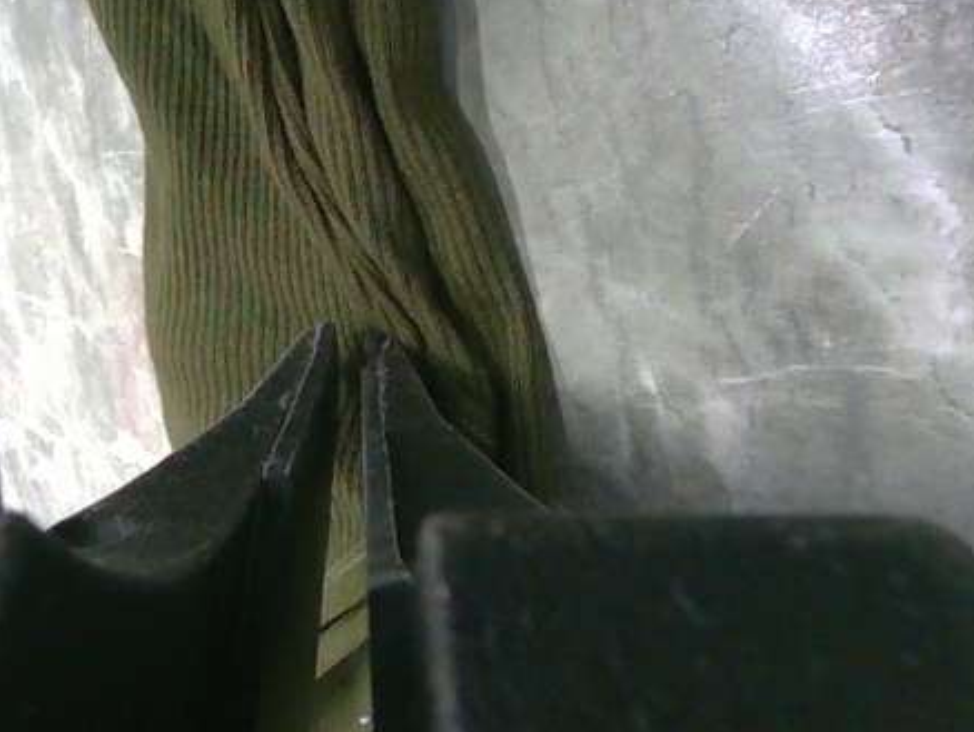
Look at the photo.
The straight-line distance between the gripper tips and the green cloth at (x=323, y=216) is 0.02 m.
